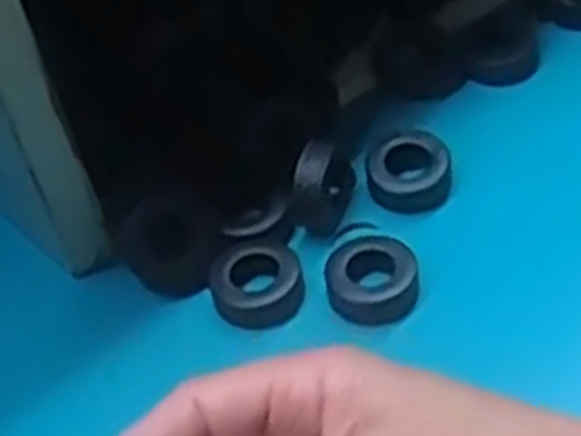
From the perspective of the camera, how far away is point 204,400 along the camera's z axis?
0.311 m

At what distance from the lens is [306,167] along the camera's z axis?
0.475m

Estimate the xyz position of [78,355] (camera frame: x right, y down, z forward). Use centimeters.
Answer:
(-9.0, 5.9, 48.7)

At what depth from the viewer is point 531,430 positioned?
29.4cm

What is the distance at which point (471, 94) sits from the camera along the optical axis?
0.550 metres

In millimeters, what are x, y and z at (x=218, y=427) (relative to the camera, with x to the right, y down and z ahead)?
(-20, 58, 310)

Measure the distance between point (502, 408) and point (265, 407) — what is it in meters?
0.065

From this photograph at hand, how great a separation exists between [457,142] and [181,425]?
261 millimetres

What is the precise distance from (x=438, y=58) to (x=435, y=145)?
0.069m

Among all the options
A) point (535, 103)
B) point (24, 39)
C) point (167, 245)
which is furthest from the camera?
point (535, 103)

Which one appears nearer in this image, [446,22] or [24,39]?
[24,39]

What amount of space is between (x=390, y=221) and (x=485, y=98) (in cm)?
9.8

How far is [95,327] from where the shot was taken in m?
0.487

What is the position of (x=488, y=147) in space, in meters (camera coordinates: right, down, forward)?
(0.094, -0.034, 0.532)

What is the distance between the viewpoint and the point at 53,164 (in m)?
0.453

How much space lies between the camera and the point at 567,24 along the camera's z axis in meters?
0.571

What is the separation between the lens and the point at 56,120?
1.454 feet

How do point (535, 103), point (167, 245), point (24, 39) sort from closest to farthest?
point (24, 39) < point (167, 245) < point (535, 103)

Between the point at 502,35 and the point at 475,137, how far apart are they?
0.193 feet

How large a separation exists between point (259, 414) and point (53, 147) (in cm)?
18.1

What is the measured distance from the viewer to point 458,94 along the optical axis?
0.549m

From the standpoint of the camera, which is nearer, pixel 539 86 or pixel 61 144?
pixel 61 144
